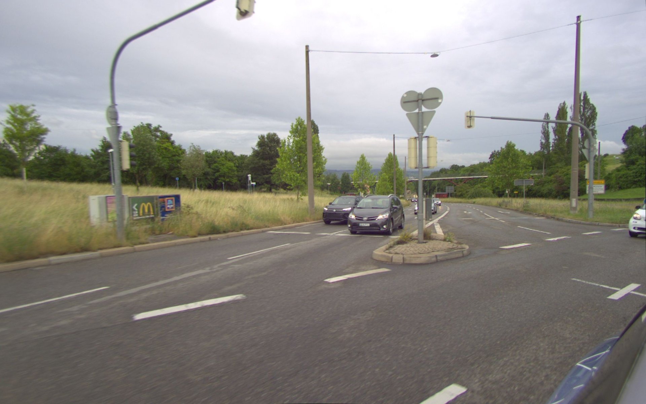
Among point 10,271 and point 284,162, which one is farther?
point 284,162

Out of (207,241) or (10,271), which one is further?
(207,241)

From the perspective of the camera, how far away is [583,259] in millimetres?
7822

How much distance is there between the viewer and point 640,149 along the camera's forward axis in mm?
63572

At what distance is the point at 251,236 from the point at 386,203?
20.7 feet

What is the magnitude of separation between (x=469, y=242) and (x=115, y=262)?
974cm

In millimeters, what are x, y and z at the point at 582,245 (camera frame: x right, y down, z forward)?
(7908, 1355, 9999)

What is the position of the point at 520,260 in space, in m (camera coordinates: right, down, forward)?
(4.65, 1.38, 7.70)

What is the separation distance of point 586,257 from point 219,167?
250 feet

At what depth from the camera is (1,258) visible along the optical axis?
7.31 m

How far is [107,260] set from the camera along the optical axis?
817cm

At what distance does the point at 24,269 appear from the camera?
7.10 metres

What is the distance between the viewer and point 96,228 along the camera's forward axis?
10011 mm

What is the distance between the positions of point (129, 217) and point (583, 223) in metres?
20.9

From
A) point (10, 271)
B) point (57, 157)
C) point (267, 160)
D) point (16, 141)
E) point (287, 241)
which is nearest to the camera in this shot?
point (10, 271)

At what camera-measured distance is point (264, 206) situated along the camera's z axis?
67.8 feet

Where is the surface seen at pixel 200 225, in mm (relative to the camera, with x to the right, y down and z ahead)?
(-4454, 973, 12522)

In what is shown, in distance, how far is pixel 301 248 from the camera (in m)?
9.81

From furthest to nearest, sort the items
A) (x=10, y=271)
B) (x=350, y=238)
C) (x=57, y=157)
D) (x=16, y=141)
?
(x=57, y=157)
(x=16, y=141)
(x=350, y=238)
(x=10, y=271)

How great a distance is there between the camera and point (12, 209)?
446 inches

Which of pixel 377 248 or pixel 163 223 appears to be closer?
pixel 377 248

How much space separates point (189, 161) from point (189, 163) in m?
0.46

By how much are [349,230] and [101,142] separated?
56.1m
